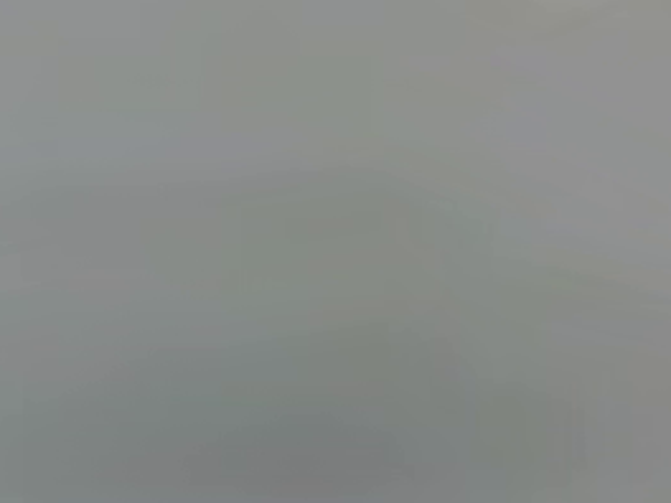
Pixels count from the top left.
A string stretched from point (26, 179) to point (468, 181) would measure 6.1 inches.
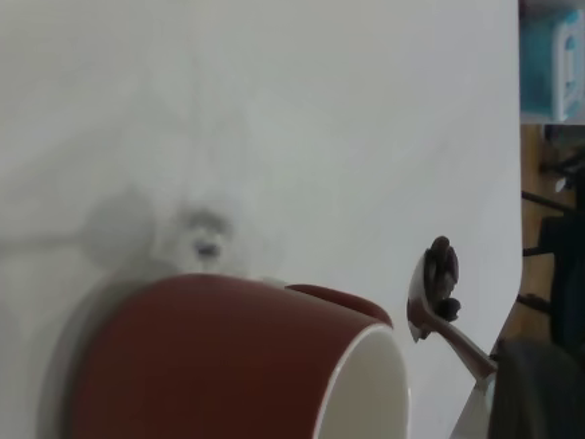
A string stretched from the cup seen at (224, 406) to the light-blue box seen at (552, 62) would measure 50.9 inches.
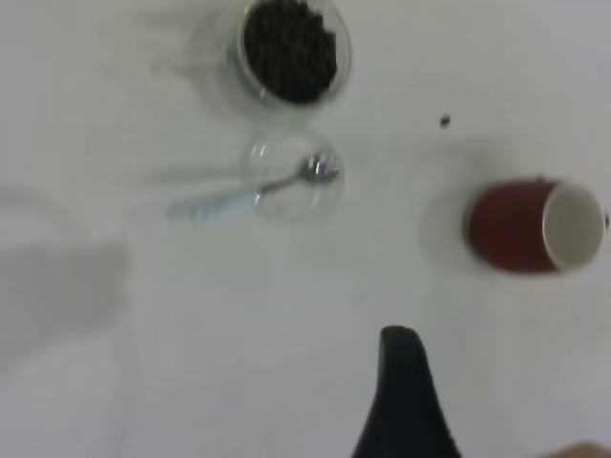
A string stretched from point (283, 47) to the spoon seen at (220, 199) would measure 5.0 inches.
